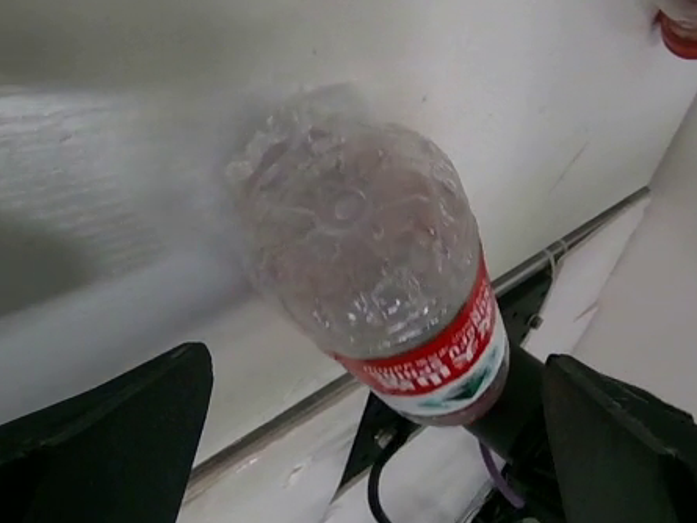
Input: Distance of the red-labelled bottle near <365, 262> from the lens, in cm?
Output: Looks like 15.8 cm.
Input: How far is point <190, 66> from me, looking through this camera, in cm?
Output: Close to 14.1 cm.
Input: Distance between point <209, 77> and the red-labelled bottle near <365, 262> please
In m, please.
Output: I'd say 0.057 m.
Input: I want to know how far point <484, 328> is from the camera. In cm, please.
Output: 18.9 cm from the camera.
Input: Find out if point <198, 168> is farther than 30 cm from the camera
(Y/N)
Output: N
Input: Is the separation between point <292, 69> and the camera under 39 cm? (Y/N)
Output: Y
